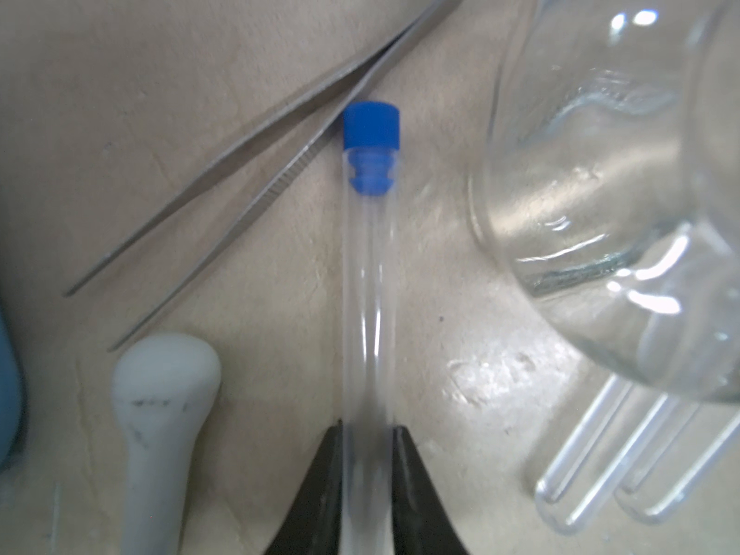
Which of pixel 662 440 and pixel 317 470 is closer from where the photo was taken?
pixel 317 470

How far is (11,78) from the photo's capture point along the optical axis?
8.9 centimetres

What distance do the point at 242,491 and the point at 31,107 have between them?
0.415 ft

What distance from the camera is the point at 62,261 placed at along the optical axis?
9.4 cm

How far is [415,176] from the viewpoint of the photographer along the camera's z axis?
0.09 m

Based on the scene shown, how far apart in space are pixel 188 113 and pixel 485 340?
10.9 centimetres

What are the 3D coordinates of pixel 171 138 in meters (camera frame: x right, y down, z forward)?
(-0.059, -0.039, 0.091)

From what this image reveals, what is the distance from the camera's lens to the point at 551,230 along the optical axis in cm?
9.1

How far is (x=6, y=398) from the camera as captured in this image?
90 millimetres

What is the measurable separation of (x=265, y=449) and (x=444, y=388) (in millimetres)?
59

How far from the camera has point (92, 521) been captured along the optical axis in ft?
0.33

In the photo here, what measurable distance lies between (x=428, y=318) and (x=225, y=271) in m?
0.06

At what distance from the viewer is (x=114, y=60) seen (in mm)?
89

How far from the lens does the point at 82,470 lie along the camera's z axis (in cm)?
10.0

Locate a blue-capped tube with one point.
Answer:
(369, 288)

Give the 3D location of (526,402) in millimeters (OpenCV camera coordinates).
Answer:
(48, 36, 98)
